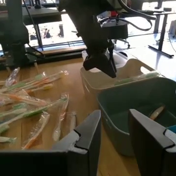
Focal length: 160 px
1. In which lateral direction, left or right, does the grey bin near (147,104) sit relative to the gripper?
right
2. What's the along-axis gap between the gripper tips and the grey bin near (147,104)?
288 mm
